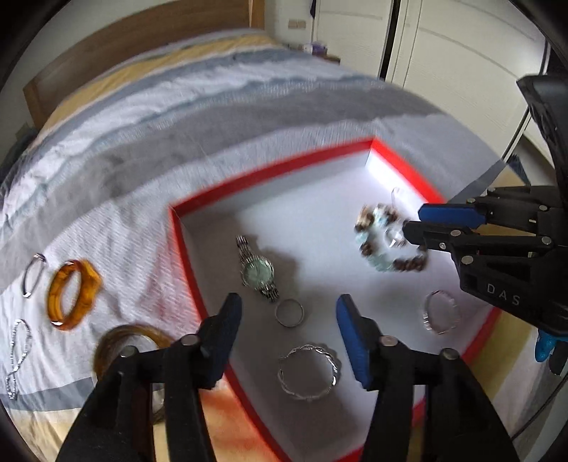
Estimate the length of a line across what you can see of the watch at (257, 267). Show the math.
Physical size ≈ 2.3 cm
Edges: (241, 271), (272, 265)
Apparent size = √((272 − 241)² + (271 − 265)²) = 32 px
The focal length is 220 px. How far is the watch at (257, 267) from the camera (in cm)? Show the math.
Distance = focal length × physical size ÷ apparent size = 220 × 2.3 ÷ 32 = 15.8 cm
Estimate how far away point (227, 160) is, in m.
0.221
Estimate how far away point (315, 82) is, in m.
0.406
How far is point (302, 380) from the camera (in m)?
0.121
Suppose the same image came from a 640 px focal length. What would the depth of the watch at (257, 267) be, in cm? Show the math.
Distance = focal length × physical size ÷ apparent size = 640 × 2.3 ÷ 32 = 46.0 cm
